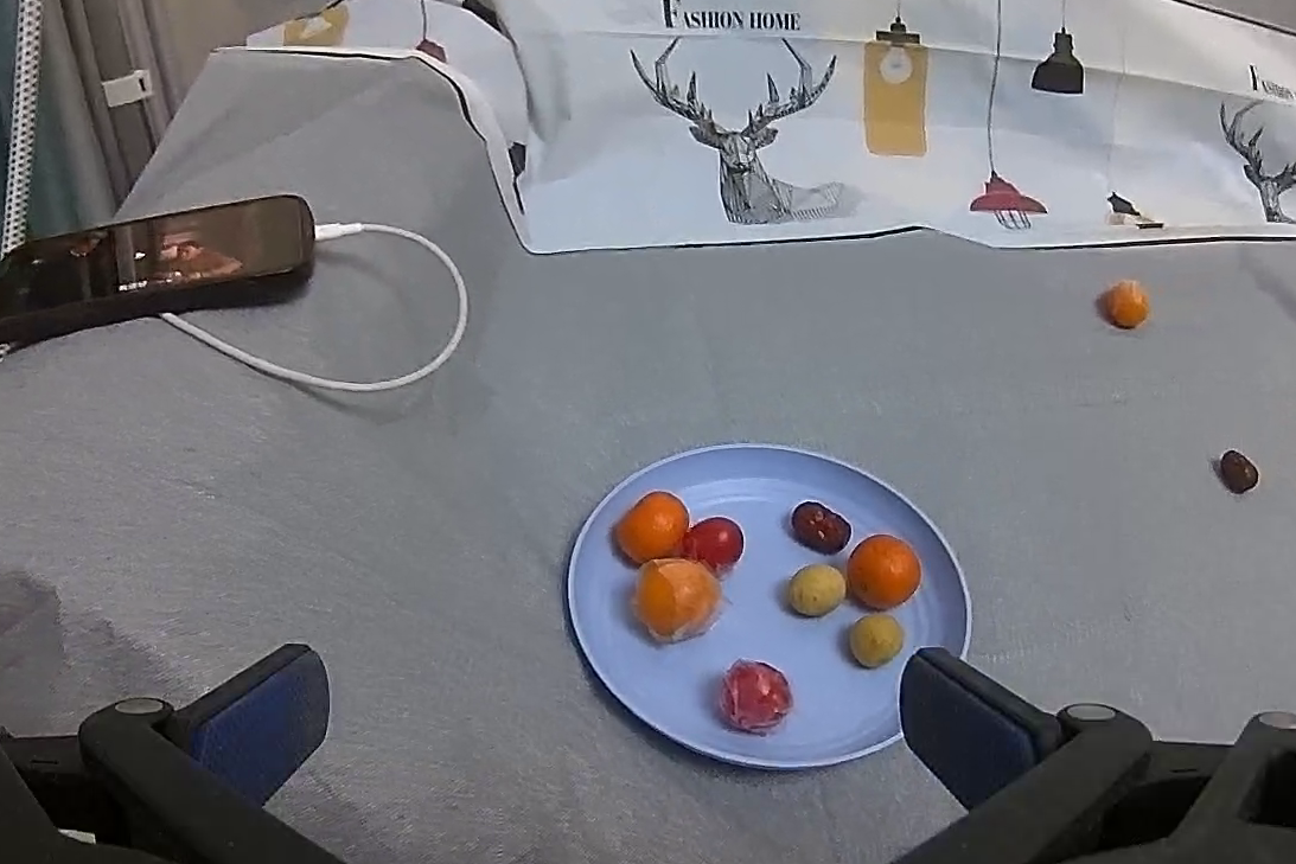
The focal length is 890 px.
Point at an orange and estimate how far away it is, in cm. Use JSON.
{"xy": [886, 573], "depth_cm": 41.5}
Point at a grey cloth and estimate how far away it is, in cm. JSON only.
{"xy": [135, 513], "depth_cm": 27.5}
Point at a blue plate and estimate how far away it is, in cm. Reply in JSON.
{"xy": [840, 717], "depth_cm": 38.3}
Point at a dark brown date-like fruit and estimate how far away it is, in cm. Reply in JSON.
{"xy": [821, 530], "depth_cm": 45.3}
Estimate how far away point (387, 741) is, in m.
0.28
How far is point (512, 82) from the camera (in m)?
0.69
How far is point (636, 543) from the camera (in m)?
0.43
